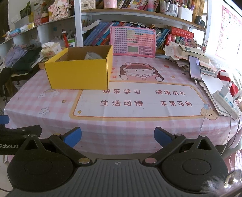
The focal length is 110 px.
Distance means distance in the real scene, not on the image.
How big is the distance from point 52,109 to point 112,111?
200mm

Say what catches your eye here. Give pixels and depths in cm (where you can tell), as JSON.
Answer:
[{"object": "phone", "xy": [194, 69], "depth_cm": 49.4}, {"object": "power strip", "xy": [227, 101]}]

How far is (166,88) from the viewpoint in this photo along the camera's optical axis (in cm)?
43.5

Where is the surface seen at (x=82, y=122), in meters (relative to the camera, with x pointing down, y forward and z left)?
(0.058, 0.299, 0.096)

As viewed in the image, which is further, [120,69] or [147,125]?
[120,69]

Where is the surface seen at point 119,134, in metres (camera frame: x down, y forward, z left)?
(0.092, 0.304, -0.005)

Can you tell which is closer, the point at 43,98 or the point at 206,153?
the point at 206,153

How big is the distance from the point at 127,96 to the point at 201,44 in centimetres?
84.3

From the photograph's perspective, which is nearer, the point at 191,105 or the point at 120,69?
the point at 191,105

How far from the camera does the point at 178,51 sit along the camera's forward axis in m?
0.605

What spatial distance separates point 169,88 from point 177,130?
0.676 feet

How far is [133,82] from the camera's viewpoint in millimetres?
458

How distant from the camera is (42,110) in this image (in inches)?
12.76

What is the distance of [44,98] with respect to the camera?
1.215 ft

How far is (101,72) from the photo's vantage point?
1.188 ft

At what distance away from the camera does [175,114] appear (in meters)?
0.327

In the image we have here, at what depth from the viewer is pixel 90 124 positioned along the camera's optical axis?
29.6 centimetres

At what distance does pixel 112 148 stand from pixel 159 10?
0.891m
